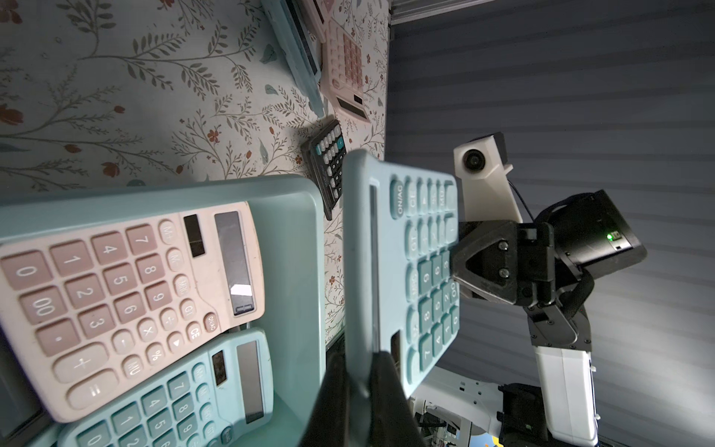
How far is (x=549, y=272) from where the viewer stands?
0.651 ft

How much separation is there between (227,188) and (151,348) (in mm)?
143

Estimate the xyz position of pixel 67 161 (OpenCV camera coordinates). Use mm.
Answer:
(-215, -43, 186)

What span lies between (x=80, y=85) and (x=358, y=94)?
1.269 feet

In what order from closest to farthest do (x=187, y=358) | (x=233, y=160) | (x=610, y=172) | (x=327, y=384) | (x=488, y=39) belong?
(x=327, y=384), (x=187, y=358), (x=233, y=160), (x=610, y=172), (x=488, y=39)

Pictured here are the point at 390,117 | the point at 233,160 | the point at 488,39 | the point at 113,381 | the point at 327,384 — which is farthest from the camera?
the point at 390,117

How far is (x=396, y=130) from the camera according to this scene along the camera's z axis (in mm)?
733

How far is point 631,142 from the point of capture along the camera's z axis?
0.51 metres

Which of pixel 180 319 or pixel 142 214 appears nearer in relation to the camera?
pixel 142 214

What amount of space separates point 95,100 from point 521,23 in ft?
2.44

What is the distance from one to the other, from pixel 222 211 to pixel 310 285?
0.327 ft

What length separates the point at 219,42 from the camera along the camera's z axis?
269mm

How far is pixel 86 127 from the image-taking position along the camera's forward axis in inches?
7.57

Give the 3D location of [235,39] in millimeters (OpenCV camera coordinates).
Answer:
(-137, -195, 284)

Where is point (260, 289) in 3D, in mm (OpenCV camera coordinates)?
(-94, 61, 245)

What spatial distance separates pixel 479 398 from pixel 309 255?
16.13 inches

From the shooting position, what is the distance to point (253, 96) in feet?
1.03

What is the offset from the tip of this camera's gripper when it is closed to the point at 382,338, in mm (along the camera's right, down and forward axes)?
(10, -10, 0)

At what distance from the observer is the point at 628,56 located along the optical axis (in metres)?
0.49

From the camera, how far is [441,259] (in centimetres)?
15.6

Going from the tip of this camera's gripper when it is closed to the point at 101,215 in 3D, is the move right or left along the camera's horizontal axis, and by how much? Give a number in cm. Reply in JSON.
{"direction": "left", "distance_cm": 10.2}

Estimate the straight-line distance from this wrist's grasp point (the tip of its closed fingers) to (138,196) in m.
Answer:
0.12

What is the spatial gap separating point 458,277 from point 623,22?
0.67 meters

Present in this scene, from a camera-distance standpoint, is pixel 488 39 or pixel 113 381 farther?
pixel 488 39

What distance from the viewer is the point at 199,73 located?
0.26 meters

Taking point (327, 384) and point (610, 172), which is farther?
point (610, 172)

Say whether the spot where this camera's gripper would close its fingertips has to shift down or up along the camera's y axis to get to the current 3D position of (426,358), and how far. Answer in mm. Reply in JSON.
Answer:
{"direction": "down", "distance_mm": 20}
